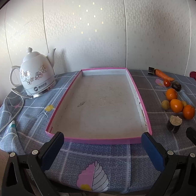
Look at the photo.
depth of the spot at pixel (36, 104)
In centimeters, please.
It's about 26.2 cm away.
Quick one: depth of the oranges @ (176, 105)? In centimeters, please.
Around 16.4 cm.
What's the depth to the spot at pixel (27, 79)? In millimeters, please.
The spot at pixel (27, 79) sits about 259 mm away.
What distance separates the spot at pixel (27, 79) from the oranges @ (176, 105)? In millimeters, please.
It's about 464 mm.
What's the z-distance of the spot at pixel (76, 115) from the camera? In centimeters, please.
About 20.6 cm.
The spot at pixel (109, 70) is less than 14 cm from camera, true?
No.
